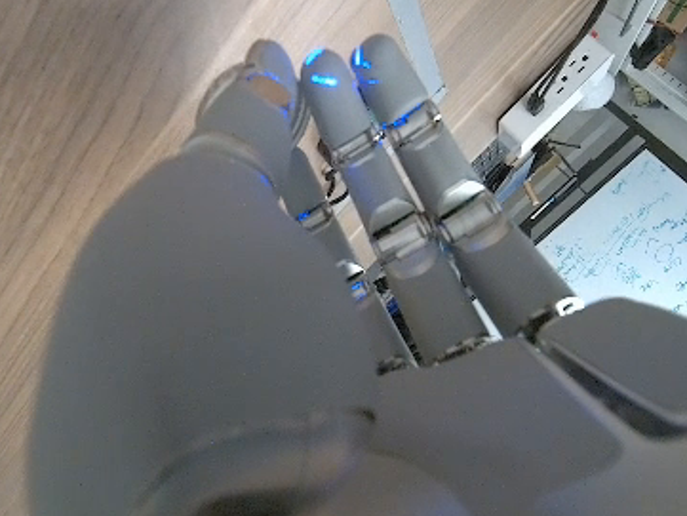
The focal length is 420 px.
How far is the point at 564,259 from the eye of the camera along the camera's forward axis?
196.7cm

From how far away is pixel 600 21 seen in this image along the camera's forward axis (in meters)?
1.718

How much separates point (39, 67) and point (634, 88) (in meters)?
2.429

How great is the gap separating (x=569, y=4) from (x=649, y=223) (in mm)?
1738

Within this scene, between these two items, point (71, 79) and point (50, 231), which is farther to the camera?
point (50, 231)

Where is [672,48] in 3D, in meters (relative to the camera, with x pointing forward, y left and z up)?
(1.917, -1.375, 0.810)

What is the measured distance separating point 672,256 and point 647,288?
0.147 m

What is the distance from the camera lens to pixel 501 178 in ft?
3.342

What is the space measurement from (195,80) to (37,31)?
0.073 metres

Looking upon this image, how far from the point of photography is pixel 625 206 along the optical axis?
1900 mm

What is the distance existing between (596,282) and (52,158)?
2.125m

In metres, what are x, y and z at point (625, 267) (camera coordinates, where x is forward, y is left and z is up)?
(1.890, -1.177, -0.039)

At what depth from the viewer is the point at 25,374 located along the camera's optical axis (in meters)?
0.285

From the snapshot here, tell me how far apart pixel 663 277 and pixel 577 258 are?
30.7 cm

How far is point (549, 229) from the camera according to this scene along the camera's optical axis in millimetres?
1994

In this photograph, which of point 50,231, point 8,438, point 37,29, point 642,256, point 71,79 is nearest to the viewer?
point 37,29

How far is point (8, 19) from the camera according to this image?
0.451 feet

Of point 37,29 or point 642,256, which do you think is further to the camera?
point 642,256

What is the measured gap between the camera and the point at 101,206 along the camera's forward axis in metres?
0.225

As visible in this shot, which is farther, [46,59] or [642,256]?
[642,256]

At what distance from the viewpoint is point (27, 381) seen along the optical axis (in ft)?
0.962

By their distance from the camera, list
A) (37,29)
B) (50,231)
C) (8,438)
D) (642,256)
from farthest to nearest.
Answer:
(642,256) > (8,438) > (50,231) > (37,29)

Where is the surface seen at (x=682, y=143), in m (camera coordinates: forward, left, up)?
(1.919, -1.418, 0.442)
